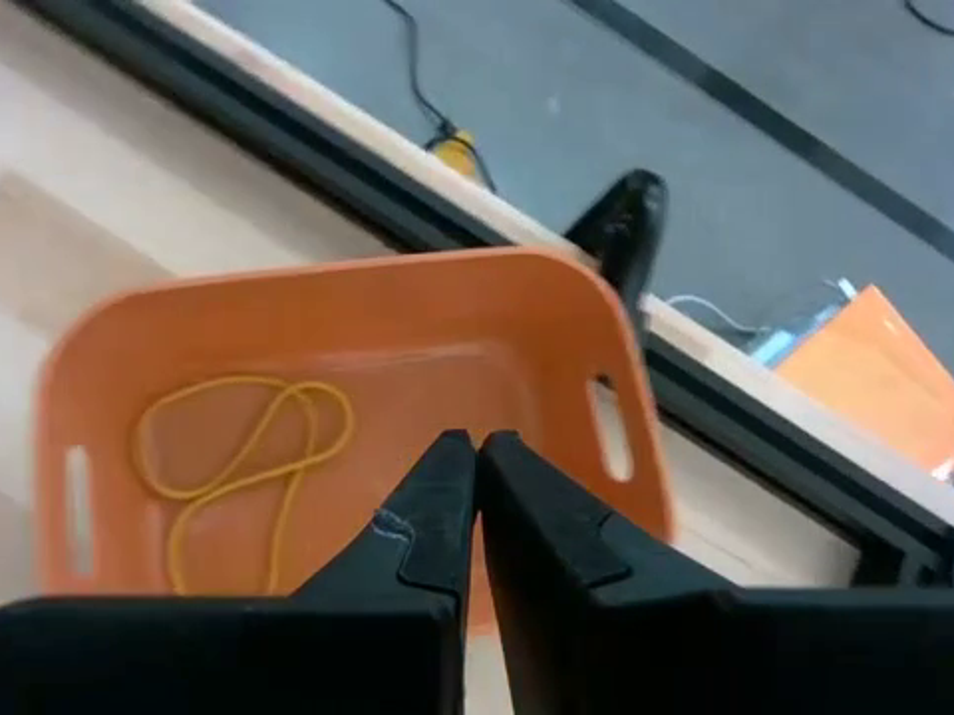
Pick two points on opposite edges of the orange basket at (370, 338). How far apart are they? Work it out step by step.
Physical size ≈ 15.6 cm
Edges: (36, 463), (646, 382)
Size in pixels = √((646 - 36)² + (463 - 382)²) = 615 px
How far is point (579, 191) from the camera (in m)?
1.290
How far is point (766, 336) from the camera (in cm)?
126.0
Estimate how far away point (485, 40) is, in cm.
134.0
